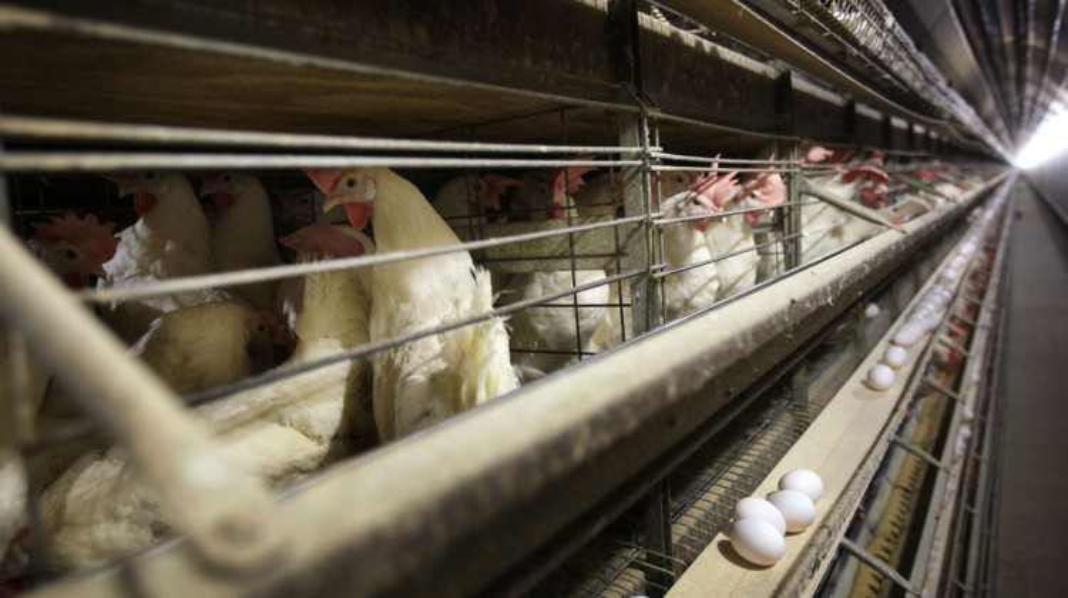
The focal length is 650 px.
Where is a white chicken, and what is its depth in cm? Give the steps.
Location: (238, 425)
Endpoints: (47, 555), (366, 342)
Apparent size = √((366 − 47)² + (555 − 342)²) = 384 px
True size ≈ 28.0 cm
Depth = focal length × true size / apparent size = 650 × 28.0 / 384 = 47.4 cm
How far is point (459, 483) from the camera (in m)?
0.218
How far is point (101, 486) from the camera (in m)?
0.407
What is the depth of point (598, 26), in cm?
46.8
